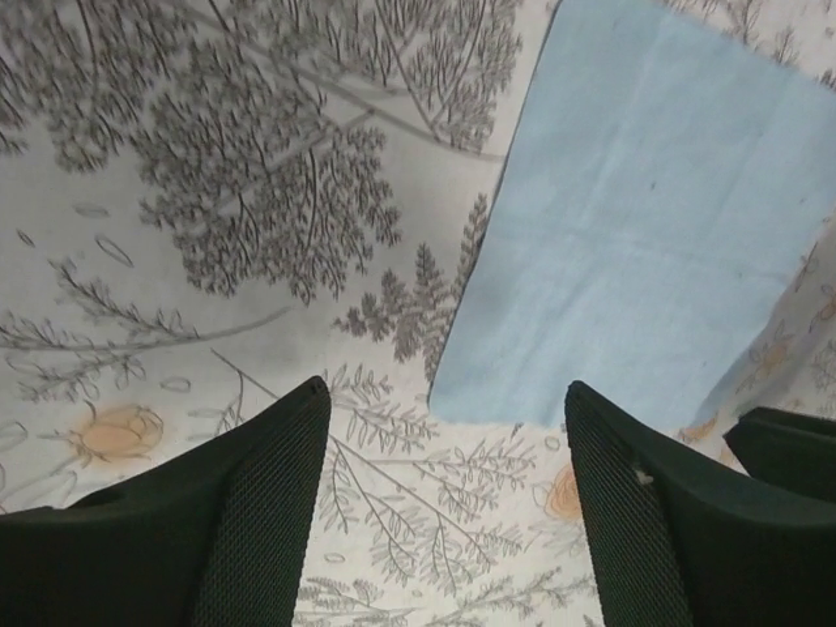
Input: Compute the distance along the gripper's forward axis from the finger tips to the light blue cloth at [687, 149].
Output: Around 2.7 in forward.
Input: Is the light blue cloth sitting left or right of the fingertips?
Output: Right.
